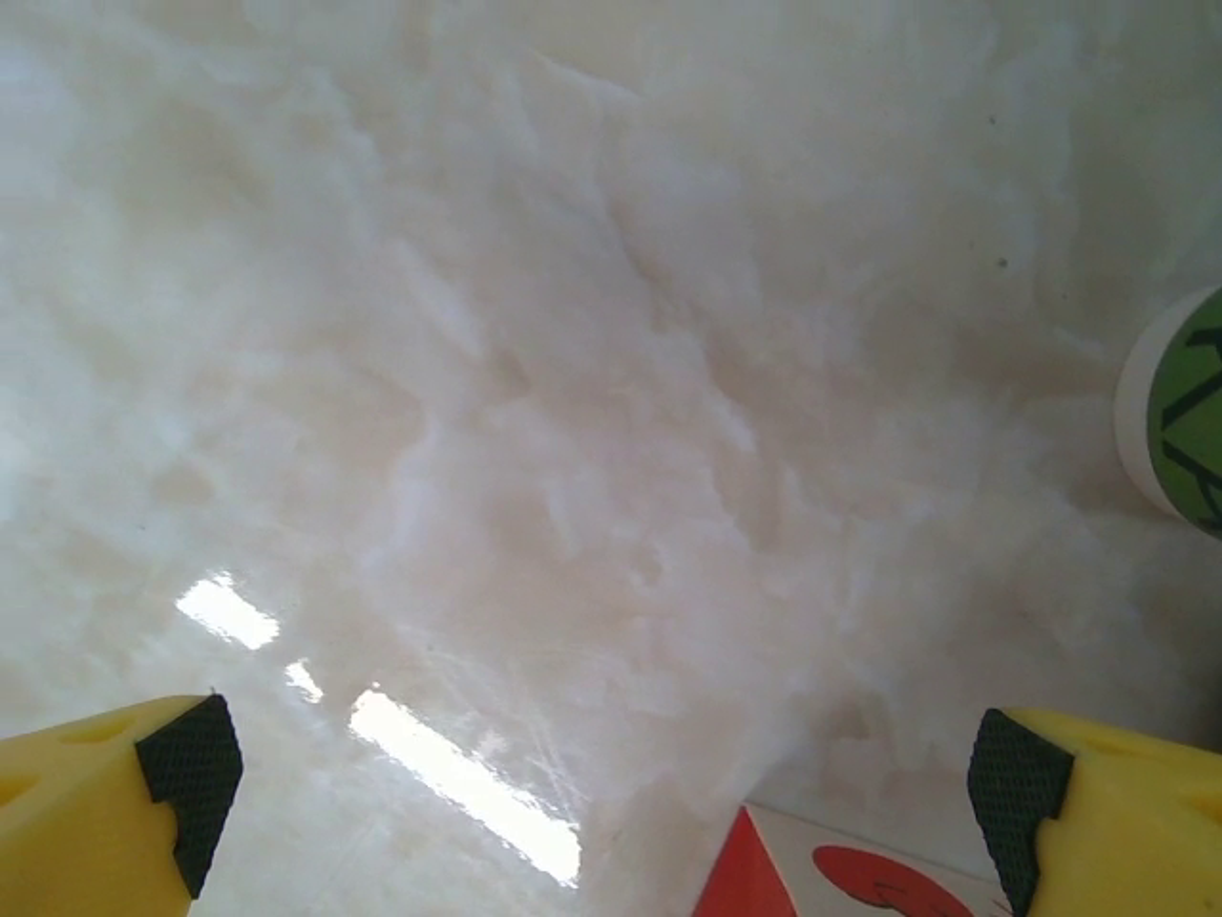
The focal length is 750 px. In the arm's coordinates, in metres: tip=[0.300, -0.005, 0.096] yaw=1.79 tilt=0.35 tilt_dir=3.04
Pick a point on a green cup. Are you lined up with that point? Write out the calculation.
Green cup: at (1169, 392)
Where the gripper would land: (563, 565)
Offset right in the picture ≈ 0.130 m
Offset up in the picture ≈ 0.042 m
Picture right, in the arm's axes = (cos(yaw), sin(yaw)) = (cos(1.79), sin(1.79)) = (-0.217, 0.976)
Picture up, in the arm's axes = (-sin(yaw), cos(yaw)) = (-0.976, -0.217)
Move = offset right × picture right + offset up × picture up = 0.130 × (-0.217, 0.976) + 0.042 × (-0.976, -0.217) = (-0.069, 0.118) m
Target = tip + move = (0.300, -0.005) + (-0.069, 0.118) = (0.231, 0.113) m
Distance to move = √((-0.069)² + 0.118²) = 0.137 m
Lined up (within 0.02 m)? 0.137 ≥ 0.02, so no
